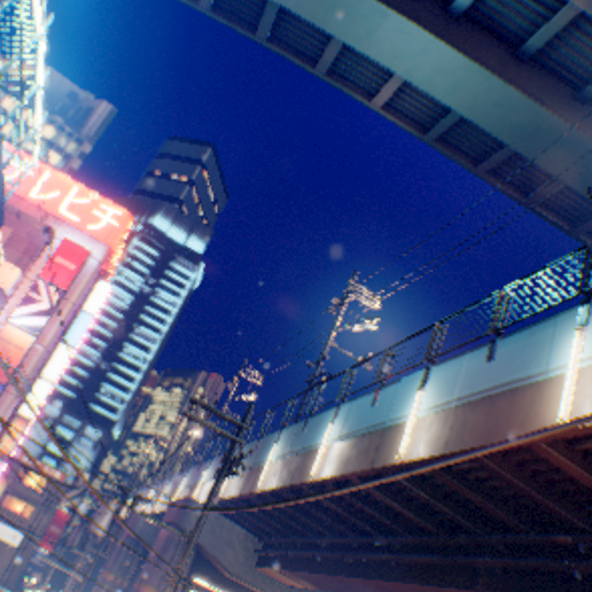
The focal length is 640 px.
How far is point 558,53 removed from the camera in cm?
2242

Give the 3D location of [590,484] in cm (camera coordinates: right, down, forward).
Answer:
(517, 335, 1208)

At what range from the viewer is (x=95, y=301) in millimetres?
56476

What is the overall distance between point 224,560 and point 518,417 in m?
21.8

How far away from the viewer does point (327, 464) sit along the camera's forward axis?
1919cm

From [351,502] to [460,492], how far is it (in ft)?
21.7

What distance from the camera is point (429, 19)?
71.5 feet

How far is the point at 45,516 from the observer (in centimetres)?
7003

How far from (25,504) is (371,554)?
201ft

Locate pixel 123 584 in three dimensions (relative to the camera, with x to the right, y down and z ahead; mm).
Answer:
(-11315, 18594, 41011)

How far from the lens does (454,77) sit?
2263 centimetres

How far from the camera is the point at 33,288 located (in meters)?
52.1

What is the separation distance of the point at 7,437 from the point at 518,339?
154 feet

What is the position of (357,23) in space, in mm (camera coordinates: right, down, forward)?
(1961, -9327, 22092)

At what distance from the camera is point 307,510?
24.2 metres

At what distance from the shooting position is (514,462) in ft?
44.8

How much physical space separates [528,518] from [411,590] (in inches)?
247
